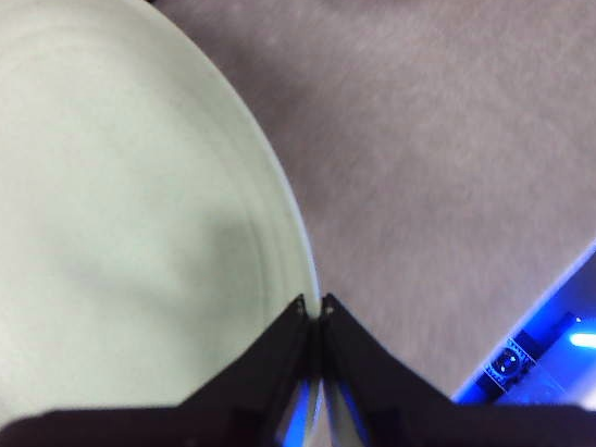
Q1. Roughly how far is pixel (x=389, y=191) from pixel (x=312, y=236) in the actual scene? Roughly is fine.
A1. They're about 53 millimeters apart.

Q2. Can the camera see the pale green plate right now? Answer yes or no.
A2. yes

